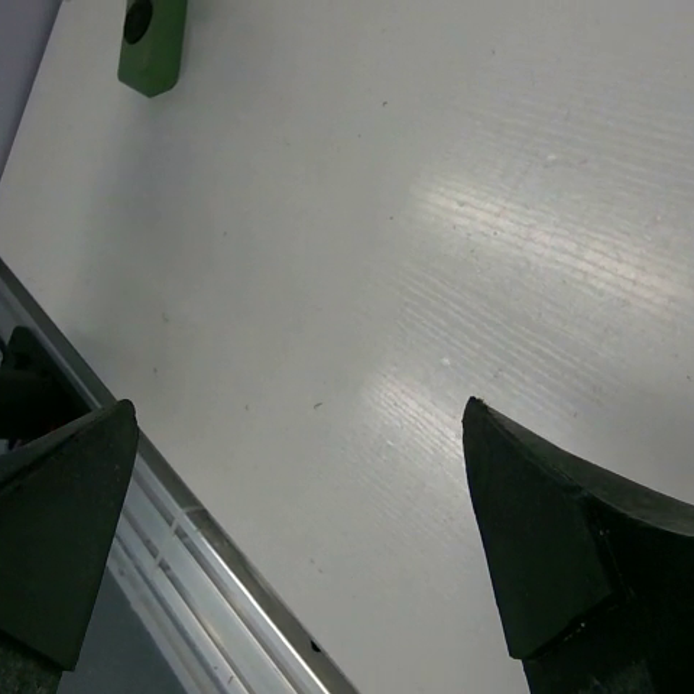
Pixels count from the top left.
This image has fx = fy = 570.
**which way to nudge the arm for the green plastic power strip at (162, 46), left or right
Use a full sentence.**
Aligning the TCP with the green plastic power strip at (162, 46) requires a shift to the left.

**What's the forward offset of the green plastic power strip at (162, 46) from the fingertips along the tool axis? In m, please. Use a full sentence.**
The approach-axis offset between the TCP and the green plastic power strip at (162, 46) is 0.385 meters.

